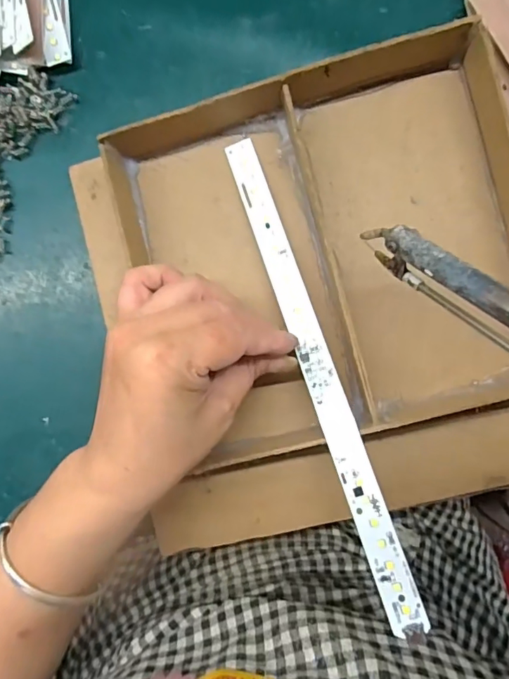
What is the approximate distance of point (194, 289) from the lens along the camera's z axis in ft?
0.826

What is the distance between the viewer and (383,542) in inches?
9.36

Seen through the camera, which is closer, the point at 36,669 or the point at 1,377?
the point at 36,669

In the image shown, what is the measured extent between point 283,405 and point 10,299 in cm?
19.7

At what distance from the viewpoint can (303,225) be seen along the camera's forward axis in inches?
11.65

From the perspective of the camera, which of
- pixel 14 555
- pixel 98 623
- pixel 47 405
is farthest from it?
pixel 98 623

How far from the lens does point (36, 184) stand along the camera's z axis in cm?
32.5

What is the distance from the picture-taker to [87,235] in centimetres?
31.3

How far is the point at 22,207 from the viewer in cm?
32.7

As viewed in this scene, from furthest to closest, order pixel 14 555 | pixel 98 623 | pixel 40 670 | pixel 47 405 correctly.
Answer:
pixel 98 623 > pixel 47 405 > pixel 40 670 > pixel 14 555

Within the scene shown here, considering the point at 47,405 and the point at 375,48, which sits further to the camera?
the point at 47,405

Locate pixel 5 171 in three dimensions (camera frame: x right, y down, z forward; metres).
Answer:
(-0.169, -0.114, 0.327)

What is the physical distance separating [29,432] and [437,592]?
318 millimetres

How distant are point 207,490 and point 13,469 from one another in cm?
13.0

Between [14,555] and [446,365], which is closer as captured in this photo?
[14,555]

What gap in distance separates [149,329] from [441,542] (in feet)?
1.063

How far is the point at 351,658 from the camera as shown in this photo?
224 millimetres

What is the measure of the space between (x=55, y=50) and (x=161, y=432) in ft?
0.862

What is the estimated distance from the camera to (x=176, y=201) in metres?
0.306

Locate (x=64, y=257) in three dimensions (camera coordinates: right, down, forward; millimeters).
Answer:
(-127, -55, 322)

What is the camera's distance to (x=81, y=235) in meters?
0.319

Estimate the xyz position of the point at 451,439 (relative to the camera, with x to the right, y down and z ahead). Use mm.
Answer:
(117, 59, 286)

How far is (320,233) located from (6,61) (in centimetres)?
23.2
